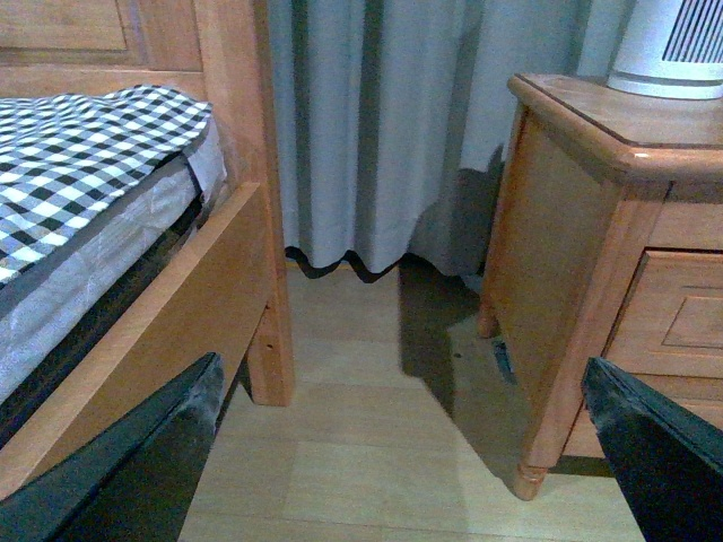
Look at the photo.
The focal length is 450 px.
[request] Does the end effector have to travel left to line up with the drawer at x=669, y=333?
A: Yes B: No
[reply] B
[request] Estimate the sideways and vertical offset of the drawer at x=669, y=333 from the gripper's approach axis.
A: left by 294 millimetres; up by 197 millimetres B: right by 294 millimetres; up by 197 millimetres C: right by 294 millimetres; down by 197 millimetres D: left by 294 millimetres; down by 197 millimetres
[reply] C
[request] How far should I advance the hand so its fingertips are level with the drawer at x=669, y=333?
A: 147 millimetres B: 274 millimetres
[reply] B
